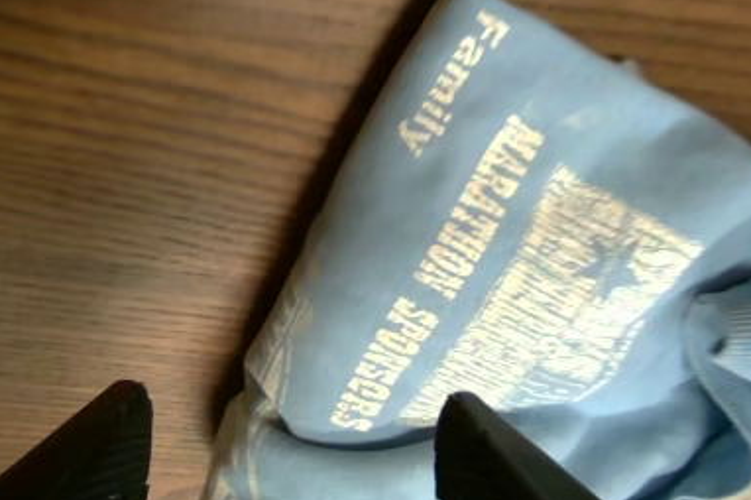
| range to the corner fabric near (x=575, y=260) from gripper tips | 11.0 centimetres |
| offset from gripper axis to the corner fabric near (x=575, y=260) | right: 7.6 centimetres / down: 2.1 centimetres |
